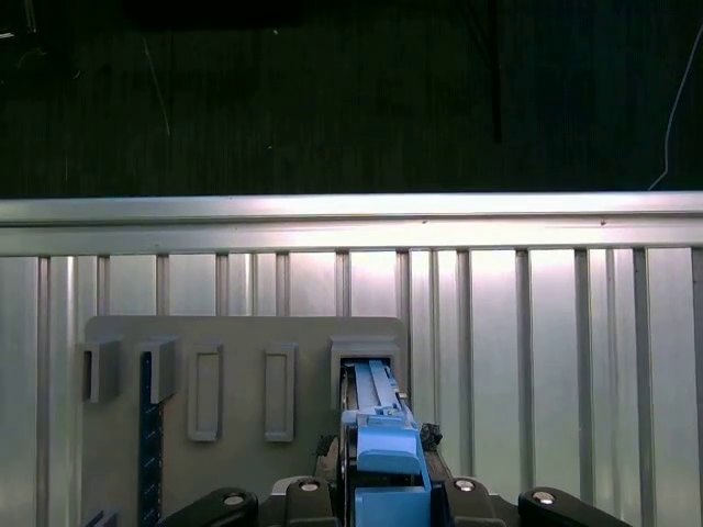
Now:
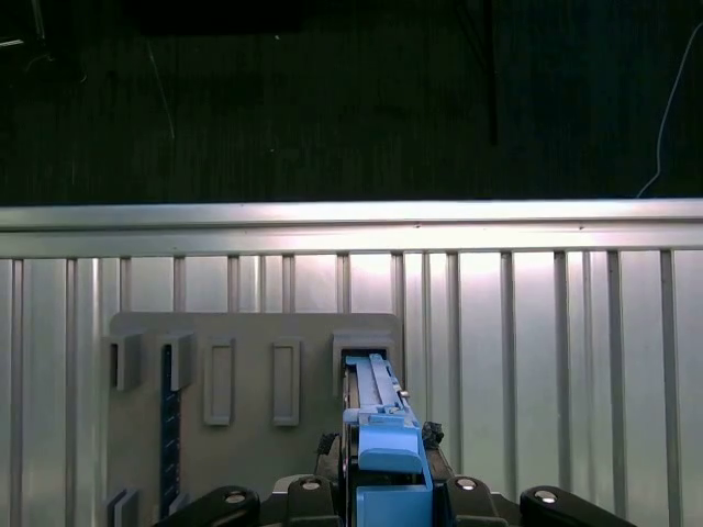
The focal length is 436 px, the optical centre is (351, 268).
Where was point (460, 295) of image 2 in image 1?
[471, 297]
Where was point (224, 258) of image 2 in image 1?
[212, 256]
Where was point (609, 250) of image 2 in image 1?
[634, 248]
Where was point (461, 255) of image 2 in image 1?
[473, 253]
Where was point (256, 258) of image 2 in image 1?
[247, 256]
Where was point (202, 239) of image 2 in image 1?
[188, 236]
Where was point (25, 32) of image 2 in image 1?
[16, 25]
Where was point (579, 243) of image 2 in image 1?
[602, 239]
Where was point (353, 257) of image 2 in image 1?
[353, 255]
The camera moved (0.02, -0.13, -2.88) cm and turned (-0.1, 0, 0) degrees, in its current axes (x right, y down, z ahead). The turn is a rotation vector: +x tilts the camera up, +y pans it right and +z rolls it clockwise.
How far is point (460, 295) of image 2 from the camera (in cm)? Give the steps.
In image 1: (471, 297)
Lens distortion: small
With the camera's turn undone = (471, 297) rotated by (0.1, 0, 0) degrees = (471, 296)
Disparity in x = 471 - 460 = 11 px
Pixels from centre = 471 - 351 = 120 px
Depth = (focal length × move right - pixels from centre × move ahead) / disparity = (436 × 0.02 - 120 × (-2.88)) / 11 = (8.72 - (-345.6)) / 11 = 354.32 / 11 = 32.2 cm
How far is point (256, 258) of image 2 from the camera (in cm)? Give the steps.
In image 1: (247, 256)
Lens distortion: small
With the camera's turn undone = (247, 256) rotated by (0.1, 0, 0) degrees = (247, 255)
Disparity in x = 247 - 256 = -9 px, too small to triangulate
Depth by eye ≈ 31.5 cm
